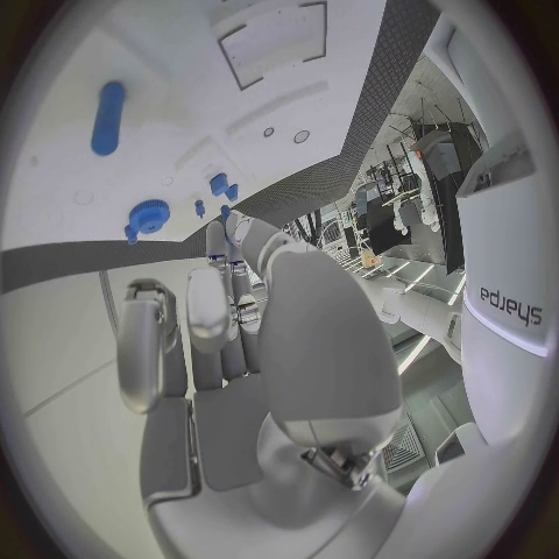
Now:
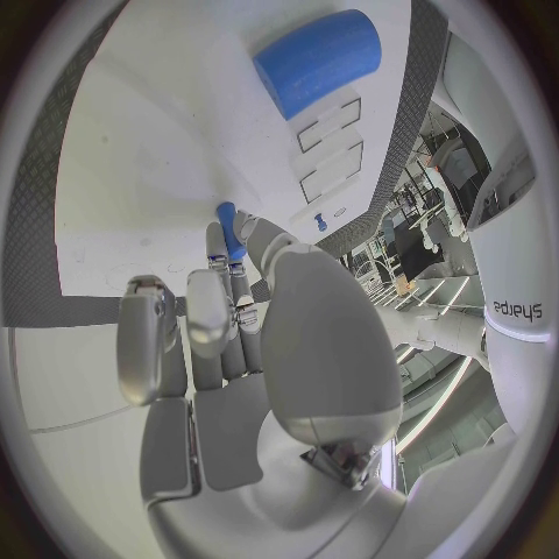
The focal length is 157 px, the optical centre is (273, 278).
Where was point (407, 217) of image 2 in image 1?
[381, 193]
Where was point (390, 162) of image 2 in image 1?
[368, 106]
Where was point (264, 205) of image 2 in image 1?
[203, 118]
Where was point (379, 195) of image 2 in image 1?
[352, 146]
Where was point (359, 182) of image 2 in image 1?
[327, 116]
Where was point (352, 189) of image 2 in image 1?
[318, 123]
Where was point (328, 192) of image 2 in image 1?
[287, 117]
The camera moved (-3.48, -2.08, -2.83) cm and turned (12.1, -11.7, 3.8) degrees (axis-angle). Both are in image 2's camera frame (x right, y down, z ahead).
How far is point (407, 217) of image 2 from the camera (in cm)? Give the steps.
In image 1: (381, 193)
Lens distortion: too large to triangulate
Estimated depth ≈ 166.3 cm
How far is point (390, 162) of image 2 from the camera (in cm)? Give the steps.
In image 1: (368, 106)
Lens distortion: too large to triangulate
Estimated depth ≈ 17.7 cm
